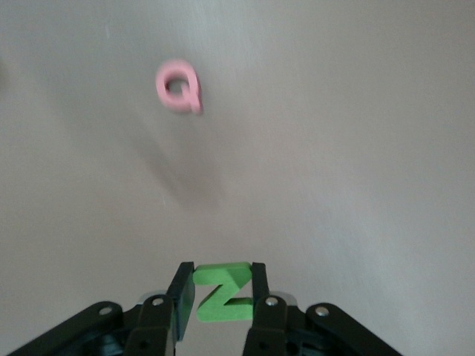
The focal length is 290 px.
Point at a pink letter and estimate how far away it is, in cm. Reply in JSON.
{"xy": [185, 101], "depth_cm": 21.7}
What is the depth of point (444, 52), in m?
0.21
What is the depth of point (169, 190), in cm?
24.0
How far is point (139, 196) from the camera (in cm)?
24.2
